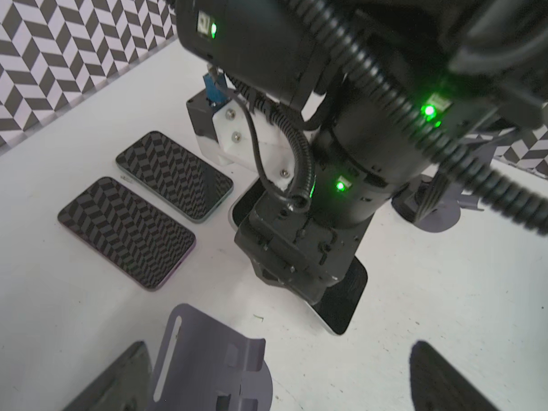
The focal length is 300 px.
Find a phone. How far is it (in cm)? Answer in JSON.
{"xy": [162, 164], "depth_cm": 38.9}
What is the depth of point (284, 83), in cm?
11.9
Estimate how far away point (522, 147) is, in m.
0.493
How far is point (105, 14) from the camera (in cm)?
48.2
